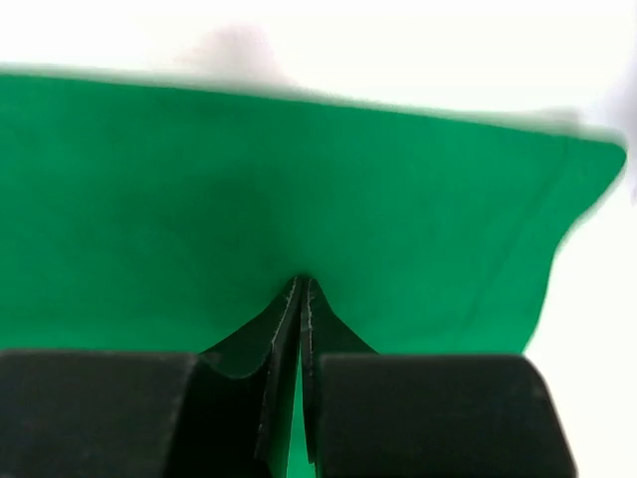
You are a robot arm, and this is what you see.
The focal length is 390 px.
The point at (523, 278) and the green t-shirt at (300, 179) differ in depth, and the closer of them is the green t-shirt at (300, 179).
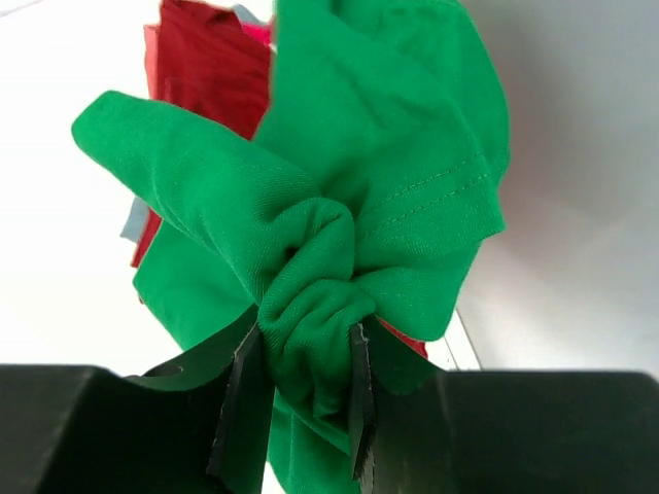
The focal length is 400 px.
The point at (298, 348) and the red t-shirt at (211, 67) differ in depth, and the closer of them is the point at (298, 348).
